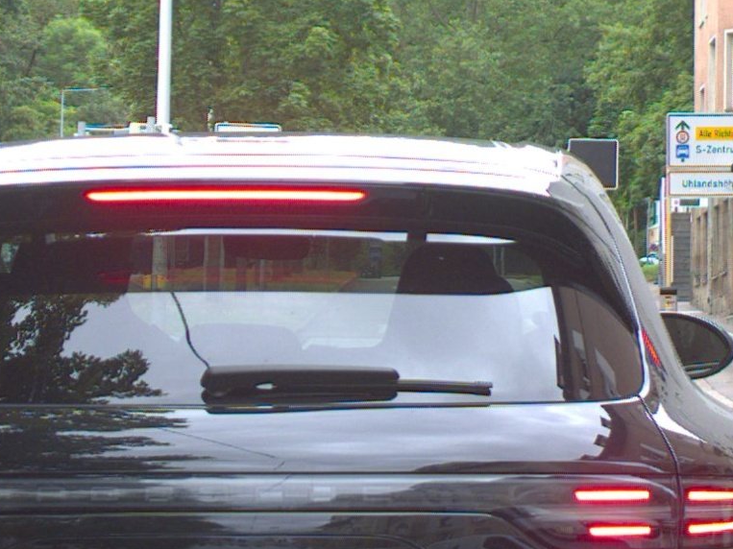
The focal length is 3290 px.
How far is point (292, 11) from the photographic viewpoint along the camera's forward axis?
6127 cm

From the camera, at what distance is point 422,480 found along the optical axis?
4.89 meters

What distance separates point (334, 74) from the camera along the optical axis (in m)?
61.1

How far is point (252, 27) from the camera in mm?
61162

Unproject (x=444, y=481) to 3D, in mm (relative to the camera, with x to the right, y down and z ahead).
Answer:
(118, 311, 4983)

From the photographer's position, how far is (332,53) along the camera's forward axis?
199 ft

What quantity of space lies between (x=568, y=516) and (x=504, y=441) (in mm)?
146

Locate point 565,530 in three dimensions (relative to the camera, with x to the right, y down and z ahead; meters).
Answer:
(0.30, 0.39, 5.04)

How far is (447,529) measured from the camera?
4.91 meters

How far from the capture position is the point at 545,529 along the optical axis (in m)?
4.92

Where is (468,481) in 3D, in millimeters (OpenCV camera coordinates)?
(155, 311, 4983)

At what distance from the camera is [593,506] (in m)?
5.11

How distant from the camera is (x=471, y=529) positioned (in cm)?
493
